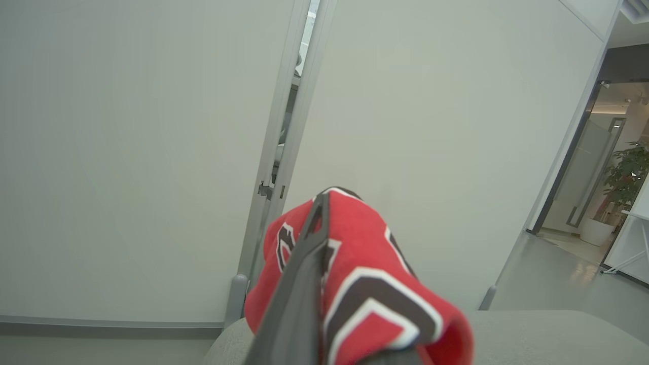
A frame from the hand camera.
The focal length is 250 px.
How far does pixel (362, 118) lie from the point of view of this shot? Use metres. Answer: 0.602 m
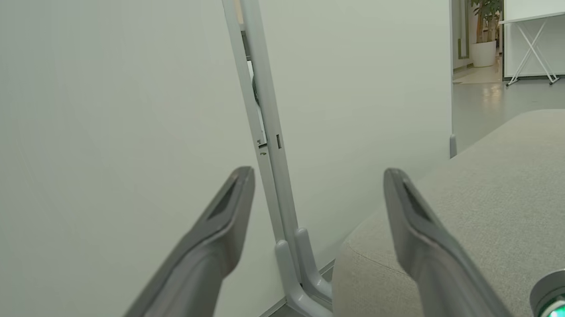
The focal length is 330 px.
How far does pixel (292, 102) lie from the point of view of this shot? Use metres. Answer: 0.763 m
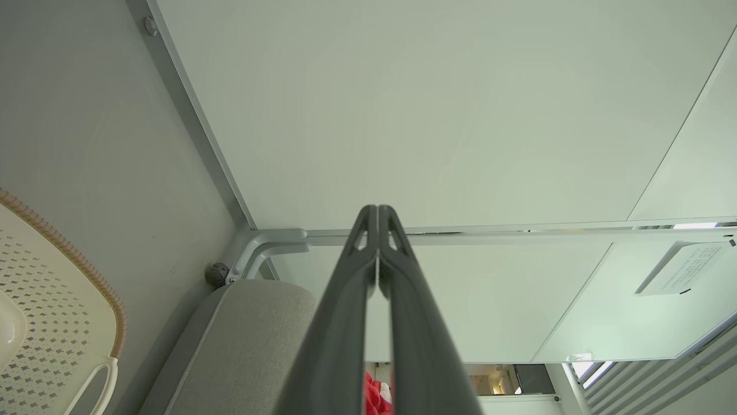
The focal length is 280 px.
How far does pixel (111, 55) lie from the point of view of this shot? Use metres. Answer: 0.487 m
